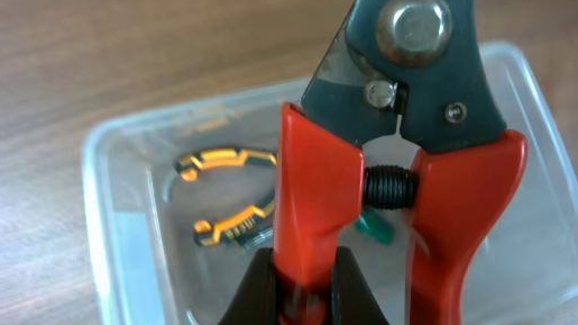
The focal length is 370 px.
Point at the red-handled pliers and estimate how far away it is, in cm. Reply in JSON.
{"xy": [400, 68], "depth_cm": 7.3}
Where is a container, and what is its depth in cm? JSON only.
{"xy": [165, 279], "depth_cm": 29.2}
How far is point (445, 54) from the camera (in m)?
0.072
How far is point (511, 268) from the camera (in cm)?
34.2
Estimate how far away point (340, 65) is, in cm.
7.6
